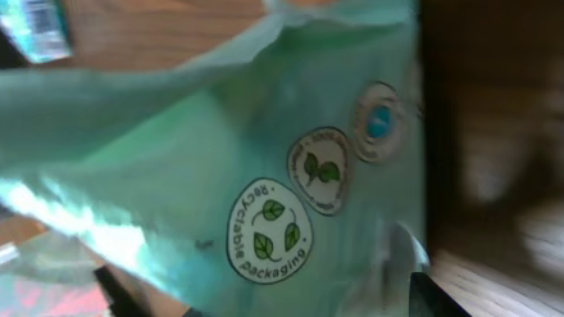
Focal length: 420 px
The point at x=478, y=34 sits 72 mm from the camera.
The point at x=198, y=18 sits 148 mm from the camera.
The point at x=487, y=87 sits 75 mm from the camera.
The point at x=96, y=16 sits 230 mm from the camera.
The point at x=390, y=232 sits 88 mm from the camera.
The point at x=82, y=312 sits 1074 mm from the camera.
